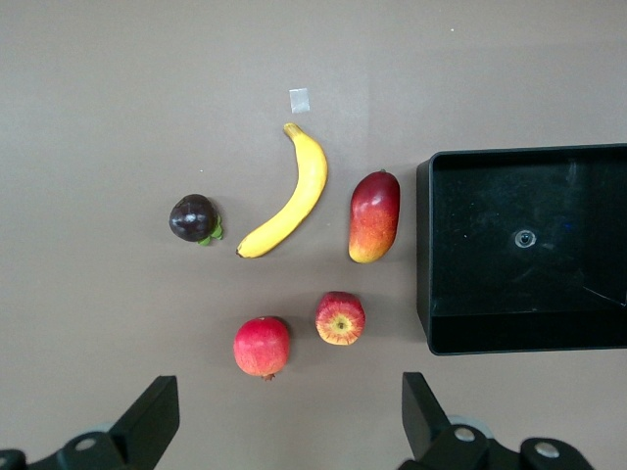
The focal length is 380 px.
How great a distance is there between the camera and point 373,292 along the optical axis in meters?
0.544

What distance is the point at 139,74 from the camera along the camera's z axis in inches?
19.59

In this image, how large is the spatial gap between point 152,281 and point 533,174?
1.814ft

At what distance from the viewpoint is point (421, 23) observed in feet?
1.579

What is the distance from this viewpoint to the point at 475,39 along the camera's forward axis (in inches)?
19.04

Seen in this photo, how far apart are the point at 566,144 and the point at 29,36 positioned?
721mm

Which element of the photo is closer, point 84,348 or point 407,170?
point 407,170

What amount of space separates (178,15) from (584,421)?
0.818m

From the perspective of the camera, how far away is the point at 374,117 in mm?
503

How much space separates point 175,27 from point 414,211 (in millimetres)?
398

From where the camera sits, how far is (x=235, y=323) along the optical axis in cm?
55.6

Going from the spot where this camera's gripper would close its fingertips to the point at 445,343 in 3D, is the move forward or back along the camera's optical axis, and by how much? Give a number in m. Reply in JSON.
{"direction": "forward", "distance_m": 0.308}

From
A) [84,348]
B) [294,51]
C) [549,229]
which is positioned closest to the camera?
[294,51]

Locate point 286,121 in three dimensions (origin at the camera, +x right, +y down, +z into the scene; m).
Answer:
(-0.040, -0.157, 0.506)

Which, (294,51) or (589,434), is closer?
(294,51)

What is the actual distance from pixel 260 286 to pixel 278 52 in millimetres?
317

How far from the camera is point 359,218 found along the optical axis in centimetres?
47.8

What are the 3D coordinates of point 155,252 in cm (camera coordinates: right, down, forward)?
(-23.0, 1.8, 53.9)

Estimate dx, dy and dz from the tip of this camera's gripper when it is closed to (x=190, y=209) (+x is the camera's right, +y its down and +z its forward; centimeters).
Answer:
(-14.8, -10.0, 31.1)

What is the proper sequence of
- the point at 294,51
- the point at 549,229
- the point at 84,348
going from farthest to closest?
1. the point at 84,348
2. the point at 549,229
3. the point at 294,51

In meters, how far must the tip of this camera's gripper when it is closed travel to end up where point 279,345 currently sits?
0.348

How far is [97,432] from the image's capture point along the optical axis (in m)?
0.110

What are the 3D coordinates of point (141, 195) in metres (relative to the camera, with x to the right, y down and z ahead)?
(-0.243, -0.061, 0.525)

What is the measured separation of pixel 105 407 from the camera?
23.01 inches

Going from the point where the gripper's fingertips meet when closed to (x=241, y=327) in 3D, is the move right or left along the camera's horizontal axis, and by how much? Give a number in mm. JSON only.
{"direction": "left", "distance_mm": 92}

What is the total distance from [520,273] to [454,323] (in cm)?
12.0
